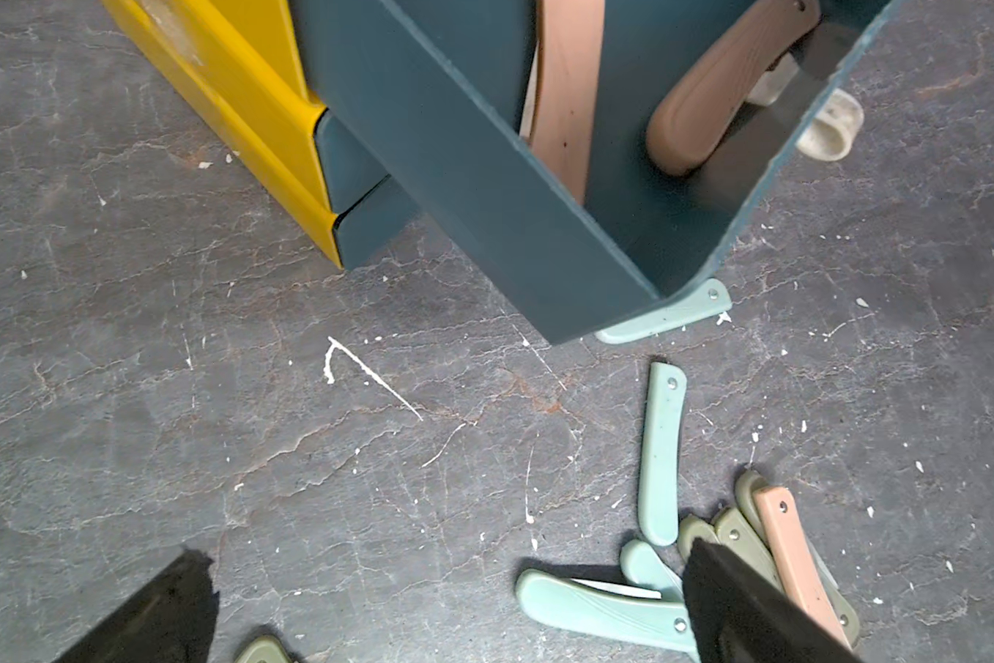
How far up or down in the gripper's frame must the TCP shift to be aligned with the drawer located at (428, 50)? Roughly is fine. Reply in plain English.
For the arm to point straight at the drawer located at (428, 50), its up/down shift in the end effector's frame is 0.09 m up.

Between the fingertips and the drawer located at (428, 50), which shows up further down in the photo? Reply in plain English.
In the photo, the fingertips appear further down.

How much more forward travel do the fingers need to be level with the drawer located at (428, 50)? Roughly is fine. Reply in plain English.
The gripper's remaining advance to be level with the drawer located at (428, 50) is 0.04 m.

